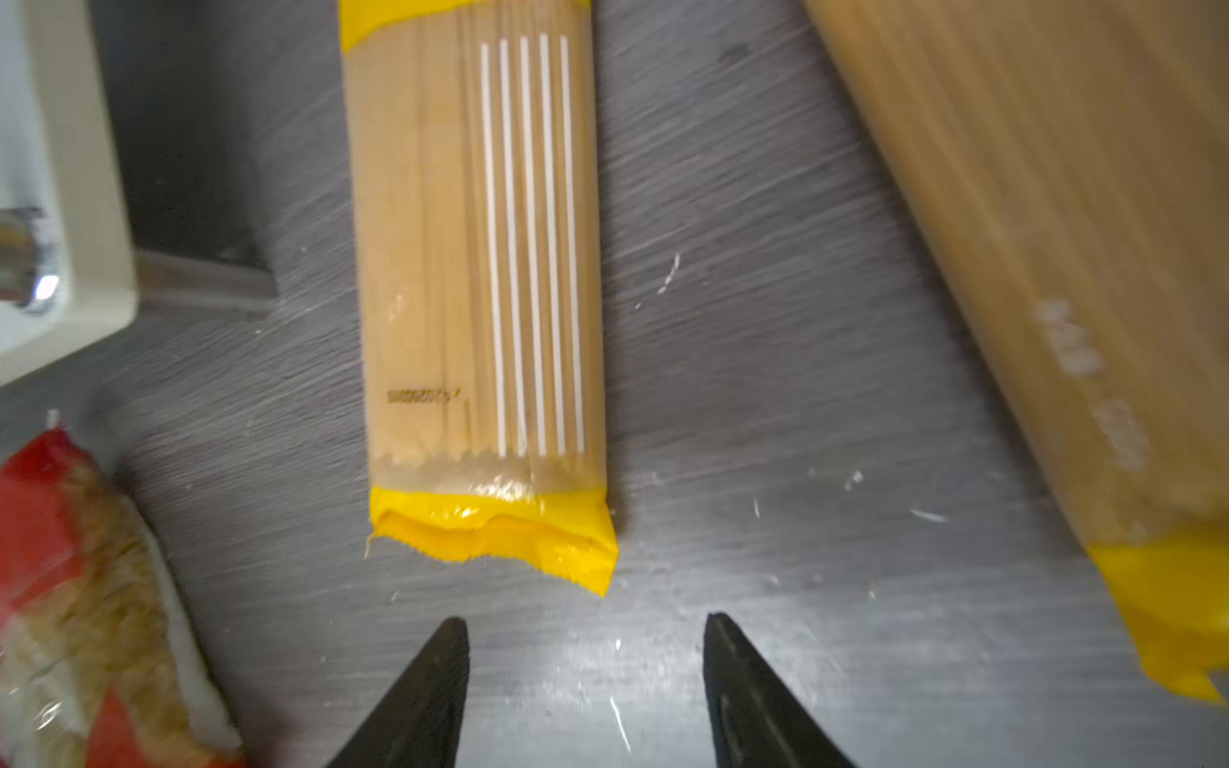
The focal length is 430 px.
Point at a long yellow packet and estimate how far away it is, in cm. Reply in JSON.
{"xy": [467, 75], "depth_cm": 12.2}
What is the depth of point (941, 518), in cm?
10.8
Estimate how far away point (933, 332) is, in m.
0.11
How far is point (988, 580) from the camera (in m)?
0.11
